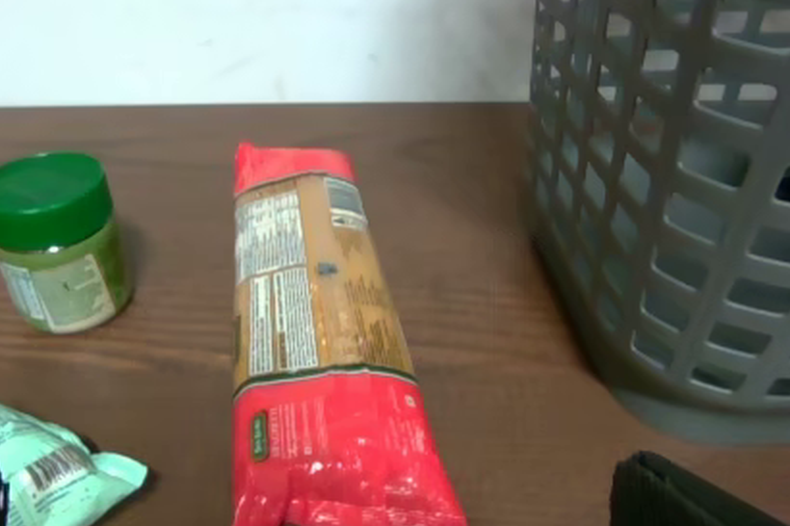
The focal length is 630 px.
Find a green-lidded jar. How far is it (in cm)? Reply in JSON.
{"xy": [41, 197], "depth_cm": 31.6}
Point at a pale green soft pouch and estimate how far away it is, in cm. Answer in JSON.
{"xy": [66, 482], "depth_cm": 24.0}
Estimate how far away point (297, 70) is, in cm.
59.6
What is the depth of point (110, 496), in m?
0.251
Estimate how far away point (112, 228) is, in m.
0.347
